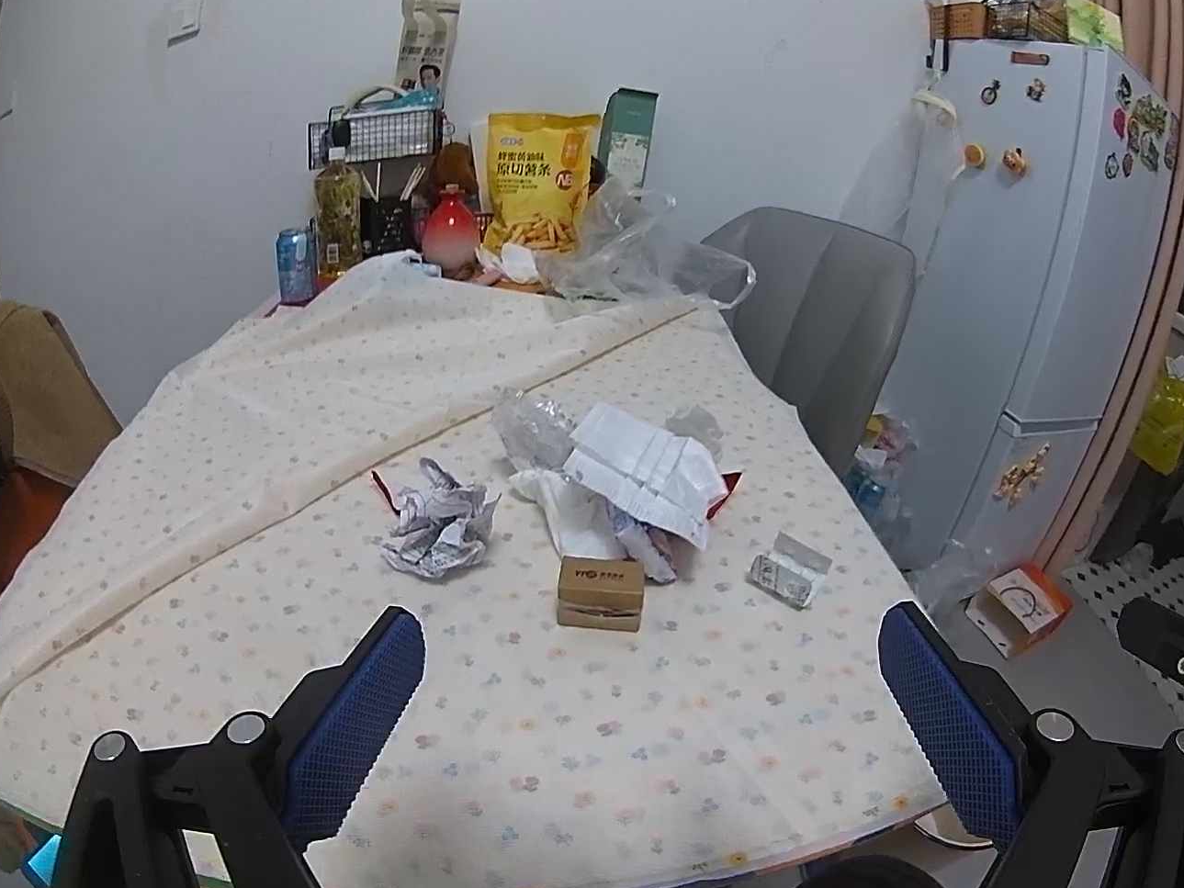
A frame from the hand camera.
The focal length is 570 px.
Where would you grab the white fridge at pixel (1039,246), its right or left side, to pull it in toward the middle of the image?
[A] left [B] right
A
If this photo were rotated a quarter turn clockwise, which part would the white fridge at pixel (1039,246) end up in, top or bottom?
[A] bottom [B] top
A
